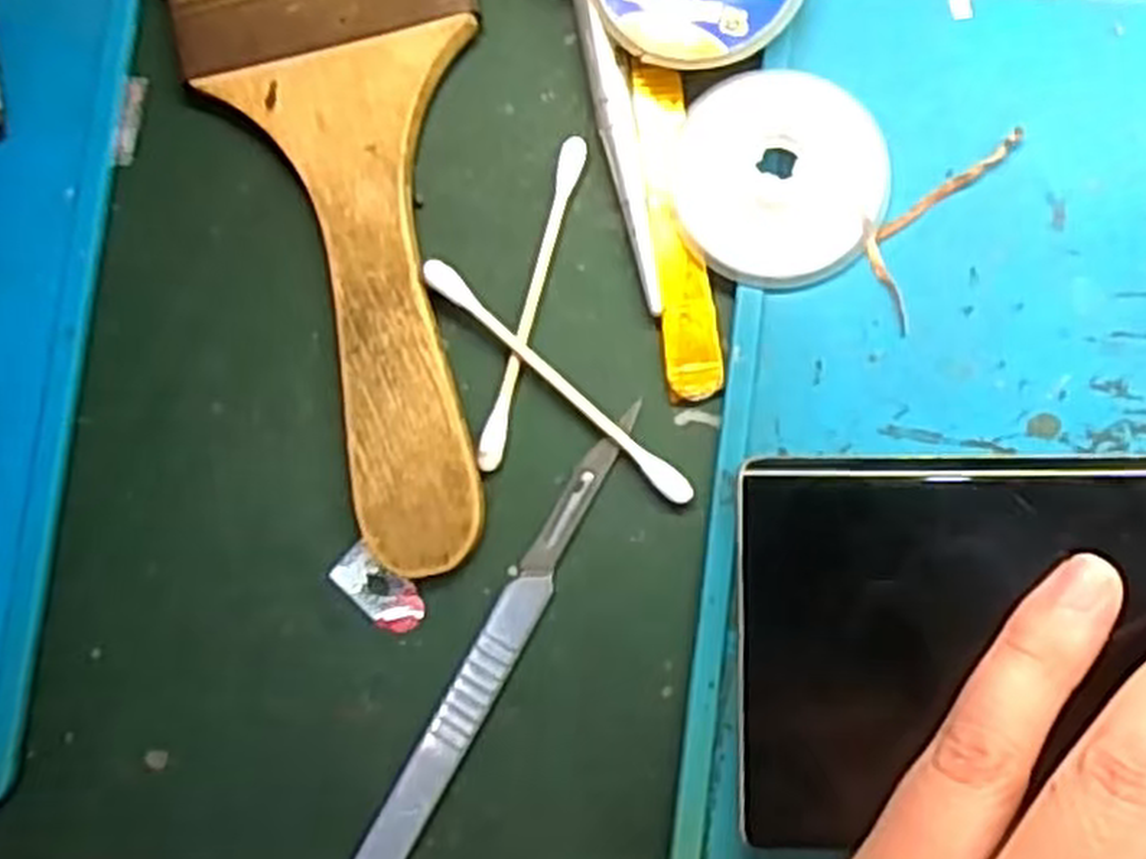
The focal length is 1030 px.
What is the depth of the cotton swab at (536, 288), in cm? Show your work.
Endpoints: (578, 135), (485, 472)
Physical size ≈ 7.2 cm
Size in the image = √((578 − 485)² + (472 − 135)²) = 350 px
Depth = focal length × physical size / size in the image = 1030 × 7.2 / 350 = 21.2 cm
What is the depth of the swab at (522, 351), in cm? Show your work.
Endpoints: (424, 263), (692, 502)
Physical size ≈ 7.3 cm
Size in the image = √((692 − 424)² + (502 − 263)²) = 359 px
Depth = focal length × physical size / size in the image = 1030 × 7.3 / 359 = 20.9 cm
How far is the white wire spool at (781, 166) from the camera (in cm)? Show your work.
Endpoints: (781, 70), (781, 288)
Physical size ≈ 4.4 cm
Size in the image = 288 − 70 = 218 px
Depth = focal length × physical size / size in the image = 1030 × 4.4 / 218 = 20.8 cm
